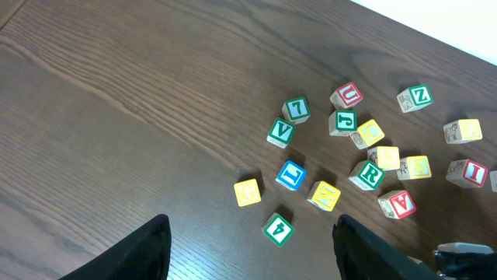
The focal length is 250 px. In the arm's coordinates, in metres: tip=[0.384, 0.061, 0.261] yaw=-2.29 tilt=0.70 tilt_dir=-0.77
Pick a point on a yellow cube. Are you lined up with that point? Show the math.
Yellow cube: at (247, 194)
Going straight down, the gripper lands at: (240, 210)
Offset right in the image ≈ 0.008 m
Offset up in the image ≈ 0.021 m
Image right, in the arm's axes = (cos(yaw), sin(yaw)) = (cos(-2.29), sin(-2.29)) = (-0.659, -0.752)
Image up, in the arm's axes = (-sin(yaw), cos(yaw)) = (0.752, -0.659)
Move = offset right × image right + offset up × image up = 0.008 × (-0.659, -0.752) + 0.021 × (0.752, -0.659) = (0.011, -0.020) m
Goal = tip + move = (0.384, 0.061) + (0.011, -0.020) = (0.395, 0.041) m
Distance to move = √(0.011² + (-0.020)²) = 0.023 m
Lined up (within 0.02 m)? 0.023 ≥ 0.02, so no
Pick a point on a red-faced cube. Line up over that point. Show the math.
Red-faced cube: at (345, 97)
Going straight down, the gripper lands at: (240, 210)
Offset right in the image ≈ 0.148 m
Offset up in the image ≈ 0.157 m
Image right, in the arm's axes = (cos(yaw), sin(yaw)) = (cos(-2.29), sin(-2.29)) = (-0.659, -0.752)
Image up, in the arm's axes = (-sin(yaw), cos(yaw)) = (0.752, -0.659)
Move = offset right × image right + offset up × image up = 0.148 × (-0.659, -0.752) + 0.157 × (0.752, -0.659) = (0.021, -0.215) m
Goal = tip + move = (0.384, 0.061) + (0.021, -0.215) = (0.405, -0.154) m
Distance to move = √(0.021² + (-0.215)²) = 0.216 m
Lined up before moving (within 0.02 m)? 0.216 ≥ 0.02, so no
